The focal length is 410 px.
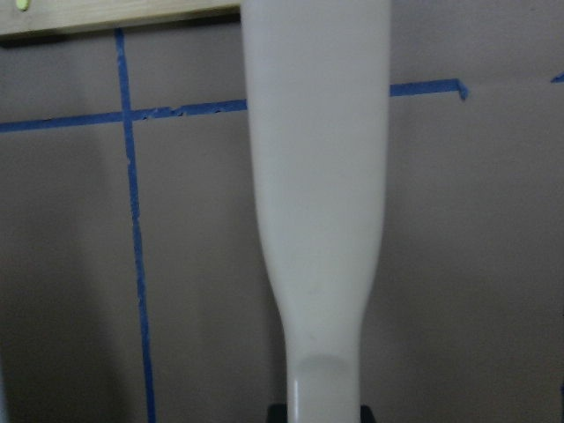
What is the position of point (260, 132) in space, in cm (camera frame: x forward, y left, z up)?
(12.1, 0.7, 2.3)

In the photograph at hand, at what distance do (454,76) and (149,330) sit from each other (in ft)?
1.244

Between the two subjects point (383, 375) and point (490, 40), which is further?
point (383, 375)

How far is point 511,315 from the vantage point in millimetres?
349

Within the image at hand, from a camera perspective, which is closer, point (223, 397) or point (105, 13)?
point (105, 13)

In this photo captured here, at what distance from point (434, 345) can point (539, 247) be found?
0.402ft

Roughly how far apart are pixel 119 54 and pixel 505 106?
1.166 feet

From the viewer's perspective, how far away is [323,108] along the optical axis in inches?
4.49

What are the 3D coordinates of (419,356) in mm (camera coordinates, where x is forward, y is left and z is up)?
(370, -123, -133)

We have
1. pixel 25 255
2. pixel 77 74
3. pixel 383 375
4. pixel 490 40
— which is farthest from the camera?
pixel 25 255

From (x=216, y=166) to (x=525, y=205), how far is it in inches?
10.69

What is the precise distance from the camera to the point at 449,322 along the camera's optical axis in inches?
14.21

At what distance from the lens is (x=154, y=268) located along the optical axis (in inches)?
16.38

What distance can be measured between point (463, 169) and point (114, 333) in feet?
1.263

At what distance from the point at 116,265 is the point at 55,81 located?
20.1 centimetres

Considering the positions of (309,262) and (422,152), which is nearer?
(309,262)

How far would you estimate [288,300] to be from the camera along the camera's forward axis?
12.5cm

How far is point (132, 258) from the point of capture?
0.420 metres

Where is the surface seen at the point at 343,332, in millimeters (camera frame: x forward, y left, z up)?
(124, -18, -37)

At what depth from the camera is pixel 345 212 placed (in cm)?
11.9

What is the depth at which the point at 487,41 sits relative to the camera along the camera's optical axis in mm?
328

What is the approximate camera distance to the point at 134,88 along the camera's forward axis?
0.401 meters

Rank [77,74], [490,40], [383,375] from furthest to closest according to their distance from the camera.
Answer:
[77,74], [383,375], [490,40]
